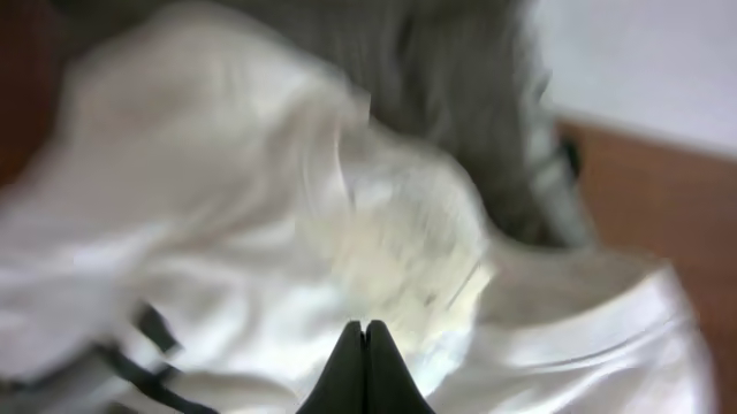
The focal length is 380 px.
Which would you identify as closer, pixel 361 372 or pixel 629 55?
pixel 361 372

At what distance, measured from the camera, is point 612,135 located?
1.080ft

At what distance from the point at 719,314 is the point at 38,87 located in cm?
56.2

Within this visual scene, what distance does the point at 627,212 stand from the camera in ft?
1.023

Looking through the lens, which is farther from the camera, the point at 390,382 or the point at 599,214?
the point at 599,214

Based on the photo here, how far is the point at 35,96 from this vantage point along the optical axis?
279 mm

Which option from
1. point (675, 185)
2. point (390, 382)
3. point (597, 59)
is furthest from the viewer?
point (675, 185)

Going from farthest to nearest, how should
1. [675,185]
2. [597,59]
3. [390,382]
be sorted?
[675,185]
[597,59]
[390,382]

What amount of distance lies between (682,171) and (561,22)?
174 millimetres

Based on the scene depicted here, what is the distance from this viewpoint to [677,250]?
0.308m

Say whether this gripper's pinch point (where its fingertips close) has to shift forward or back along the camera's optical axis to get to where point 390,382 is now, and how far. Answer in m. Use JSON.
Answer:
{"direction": "back", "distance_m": 0.032}

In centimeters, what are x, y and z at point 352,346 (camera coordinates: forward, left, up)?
(7.7, 0.3, -2.9)

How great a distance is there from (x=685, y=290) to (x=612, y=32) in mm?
217

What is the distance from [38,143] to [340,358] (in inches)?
12.55

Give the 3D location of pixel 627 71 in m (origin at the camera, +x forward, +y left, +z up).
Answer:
(0.294, -0.206, 0.108)

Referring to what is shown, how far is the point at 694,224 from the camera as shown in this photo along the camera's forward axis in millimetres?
316

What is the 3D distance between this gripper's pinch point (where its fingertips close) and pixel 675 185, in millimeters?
357

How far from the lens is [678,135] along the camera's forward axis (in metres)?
0.308

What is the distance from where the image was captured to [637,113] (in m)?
0.298

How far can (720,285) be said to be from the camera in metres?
0.304

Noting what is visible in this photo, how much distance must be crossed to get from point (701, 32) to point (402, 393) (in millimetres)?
407

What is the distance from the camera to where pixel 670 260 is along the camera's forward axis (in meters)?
0.305

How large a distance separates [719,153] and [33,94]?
569 millimetres

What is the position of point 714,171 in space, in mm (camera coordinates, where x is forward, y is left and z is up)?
(332, -310, 32)

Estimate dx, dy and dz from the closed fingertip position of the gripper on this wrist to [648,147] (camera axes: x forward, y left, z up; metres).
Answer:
(0.235, -0.251, 0.087)

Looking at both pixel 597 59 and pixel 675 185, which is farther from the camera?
pixel 675 185
